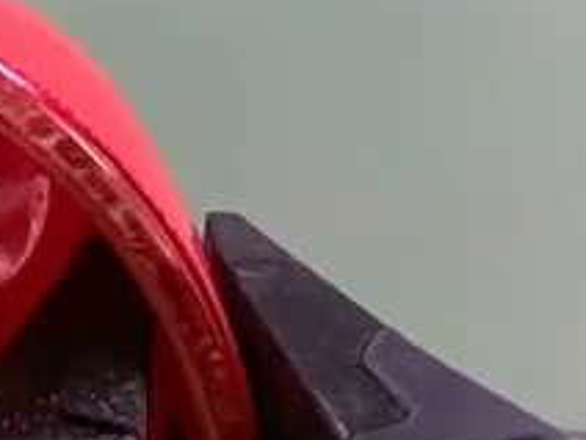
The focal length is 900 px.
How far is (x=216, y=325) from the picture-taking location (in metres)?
0.076

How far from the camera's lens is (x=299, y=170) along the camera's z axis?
353 mm

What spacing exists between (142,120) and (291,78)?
0.059 metres

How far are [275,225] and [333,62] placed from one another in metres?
0.066

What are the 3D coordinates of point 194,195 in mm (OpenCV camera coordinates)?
(-38, -10, 348)

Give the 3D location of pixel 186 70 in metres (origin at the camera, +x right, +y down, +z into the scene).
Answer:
(-0.041, -0.057, 0.339)

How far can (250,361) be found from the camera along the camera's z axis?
0.080 metres

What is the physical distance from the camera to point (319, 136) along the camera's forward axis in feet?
1.155

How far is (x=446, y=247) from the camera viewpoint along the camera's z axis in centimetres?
36.8

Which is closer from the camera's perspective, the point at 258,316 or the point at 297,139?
the point at 258,316

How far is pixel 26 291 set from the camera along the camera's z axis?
14.1cm

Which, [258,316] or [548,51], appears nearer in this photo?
[258,316]

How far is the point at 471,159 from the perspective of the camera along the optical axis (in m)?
0.363

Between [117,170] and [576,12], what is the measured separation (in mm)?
320

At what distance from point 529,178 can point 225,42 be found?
127 mm

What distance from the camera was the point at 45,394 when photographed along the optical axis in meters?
0.064

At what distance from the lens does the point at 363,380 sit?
0.070 metres

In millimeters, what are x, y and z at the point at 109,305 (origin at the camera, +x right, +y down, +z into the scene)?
(-16, 8, 78)

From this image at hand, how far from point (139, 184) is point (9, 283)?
0.076 metres

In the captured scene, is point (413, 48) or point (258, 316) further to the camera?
point (413, 48)
